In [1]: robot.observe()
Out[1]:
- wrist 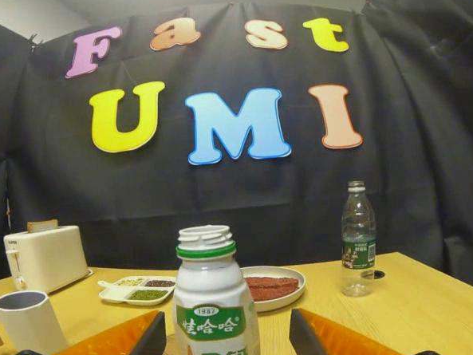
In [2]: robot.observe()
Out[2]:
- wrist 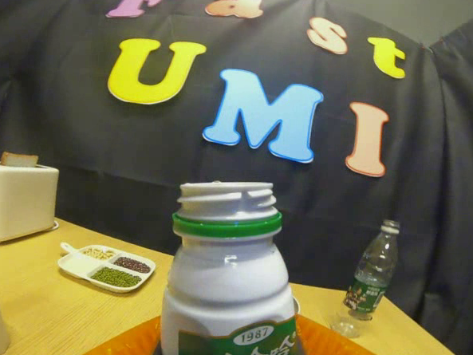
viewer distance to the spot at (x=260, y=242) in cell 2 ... 82 millimetres.
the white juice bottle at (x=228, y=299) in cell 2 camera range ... 73 millimetres.
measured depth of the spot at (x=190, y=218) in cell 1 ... 830 millimetres.
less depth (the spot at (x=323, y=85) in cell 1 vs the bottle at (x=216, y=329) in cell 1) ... The bottle at (x=216, y=329) in cell 1.
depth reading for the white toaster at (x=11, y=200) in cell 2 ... 366 millimetres.
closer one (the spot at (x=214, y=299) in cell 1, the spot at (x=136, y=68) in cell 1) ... The spot at (x=214, y=299) in cell 1.
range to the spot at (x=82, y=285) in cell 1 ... 514 millimetres.
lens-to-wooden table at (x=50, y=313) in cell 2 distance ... 210 millimetres.
